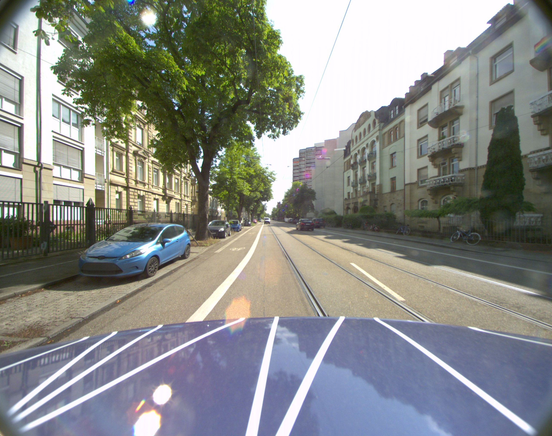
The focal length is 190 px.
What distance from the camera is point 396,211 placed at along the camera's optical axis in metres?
27.1

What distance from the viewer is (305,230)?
77.5ft

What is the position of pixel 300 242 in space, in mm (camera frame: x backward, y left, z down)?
(-12988, -1594, 1509)

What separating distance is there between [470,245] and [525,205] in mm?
4133

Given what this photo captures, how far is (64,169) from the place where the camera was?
13.7 metres

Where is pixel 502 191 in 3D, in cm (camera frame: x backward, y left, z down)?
(-1017, -1182, -151)

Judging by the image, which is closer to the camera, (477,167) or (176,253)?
(176,253)

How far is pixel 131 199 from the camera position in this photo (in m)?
19.9

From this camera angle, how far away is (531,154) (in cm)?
1277

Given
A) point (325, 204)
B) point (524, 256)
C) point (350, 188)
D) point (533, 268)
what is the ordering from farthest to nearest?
1. point (325, 204)
2. point (350, 188)
3. point (524, 256)
4. point (533, 268)

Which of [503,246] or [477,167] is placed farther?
[477,167]

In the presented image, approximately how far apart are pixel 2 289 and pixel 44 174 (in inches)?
489

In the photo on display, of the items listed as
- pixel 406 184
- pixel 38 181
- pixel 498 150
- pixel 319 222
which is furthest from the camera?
pixel 319 222

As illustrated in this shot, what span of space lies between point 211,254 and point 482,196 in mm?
15432

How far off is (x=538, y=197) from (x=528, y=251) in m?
7.04

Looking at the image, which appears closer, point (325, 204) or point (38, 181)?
point (38, 181)

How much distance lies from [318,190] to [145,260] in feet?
234

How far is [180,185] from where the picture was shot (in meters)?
31.6

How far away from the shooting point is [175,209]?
2981cm

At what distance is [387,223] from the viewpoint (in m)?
24.4

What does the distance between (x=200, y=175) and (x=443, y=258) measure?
1264 centimetres

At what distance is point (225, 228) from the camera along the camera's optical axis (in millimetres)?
15978

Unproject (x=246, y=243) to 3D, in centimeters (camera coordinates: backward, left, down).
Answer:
(-1354, 211, 159)
